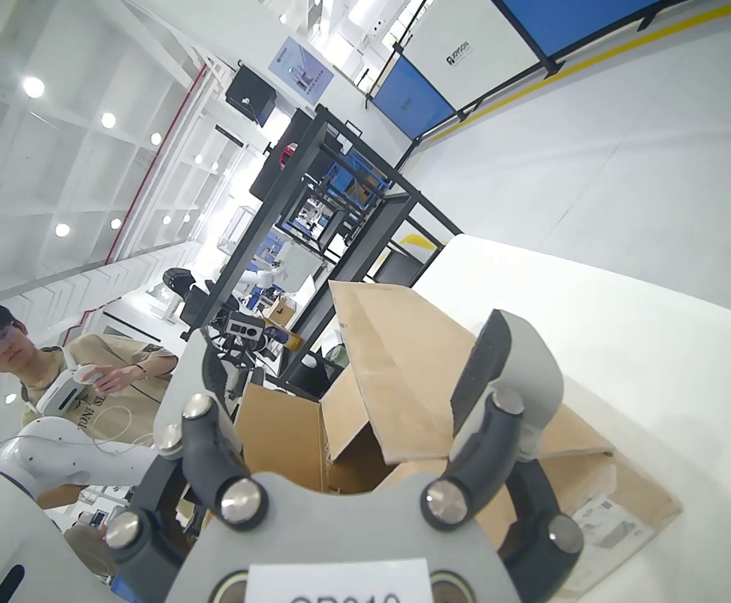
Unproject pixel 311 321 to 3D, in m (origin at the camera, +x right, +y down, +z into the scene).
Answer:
(-0.178, 0.085, 0.987)

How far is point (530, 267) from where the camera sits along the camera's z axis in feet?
1.483

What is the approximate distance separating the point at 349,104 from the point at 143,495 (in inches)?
154.21

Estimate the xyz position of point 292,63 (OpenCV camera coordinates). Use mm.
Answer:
(-743, -2545, 2837)

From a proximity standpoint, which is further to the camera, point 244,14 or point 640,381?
point 244,14

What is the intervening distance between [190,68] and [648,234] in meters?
6.046

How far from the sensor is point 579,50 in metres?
1.759

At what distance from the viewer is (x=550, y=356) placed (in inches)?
3.13

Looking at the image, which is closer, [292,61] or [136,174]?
[292,61]

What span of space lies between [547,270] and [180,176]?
20.317ft

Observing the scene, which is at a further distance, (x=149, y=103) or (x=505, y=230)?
(x=149, y=103)

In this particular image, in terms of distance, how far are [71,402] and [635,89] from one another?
8.517 feet

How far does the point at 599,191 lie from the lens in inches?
43.89

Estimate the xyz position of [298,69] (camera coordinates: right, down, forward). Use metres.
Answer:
(-0.687, -2.488, 2.869)

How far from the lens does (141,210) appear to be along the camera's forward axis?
183.92 inches

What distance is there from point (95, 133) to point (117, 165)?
0.686 metres

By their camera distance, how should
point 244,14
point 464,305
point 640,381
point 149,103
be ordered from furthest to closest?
point 149,103, point 244,14, point 464,305, point 640,381

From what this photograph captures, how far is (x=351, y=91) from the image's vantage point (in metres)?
3.137

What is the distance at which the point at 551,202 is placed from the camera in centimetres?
131.1

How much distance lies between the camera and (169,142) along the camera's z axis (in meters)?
4.457

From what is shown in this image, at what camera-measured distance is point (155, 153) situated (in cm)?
456.9

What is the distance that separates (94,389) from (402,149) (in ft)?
12.365

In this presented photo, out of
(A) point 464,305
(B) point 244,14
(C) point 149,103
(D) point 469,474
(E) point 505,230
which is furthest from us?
(C) point 149,103
